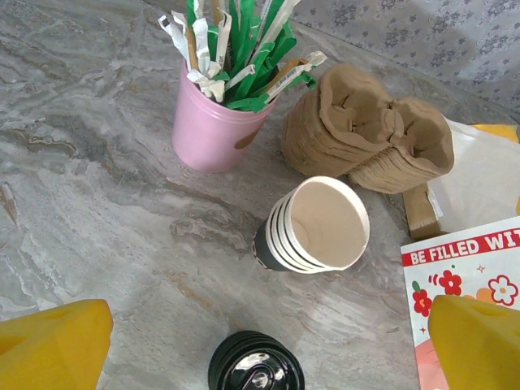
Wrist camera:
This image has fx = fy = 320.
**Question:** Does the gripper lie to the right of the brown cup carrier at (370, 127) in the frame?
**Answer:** No.

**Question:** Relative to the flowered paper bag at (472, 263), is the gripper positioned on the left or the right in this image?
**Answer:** Left.

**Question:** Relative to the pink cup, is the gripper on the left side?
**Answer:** No.

